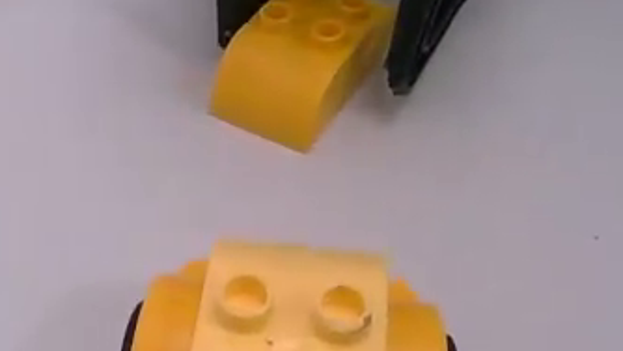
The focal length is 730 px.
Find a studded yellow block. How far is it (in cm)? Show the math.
Pixel: (291, 68)
Edge pixels: (238, 35), (358, 85)
Size in pixels = sqrt((358 - 238)**2 + (85 - 35)**2) = 130 px
Physical size ~ 3.8 cm
Depth = focal length * physical size / size in pixels = 730 * 3.8 / 130 = 21.3 cm
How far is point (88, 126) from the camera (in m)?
0.206
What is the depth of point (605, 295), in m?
0.174
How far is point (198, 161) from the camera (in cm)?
19.9
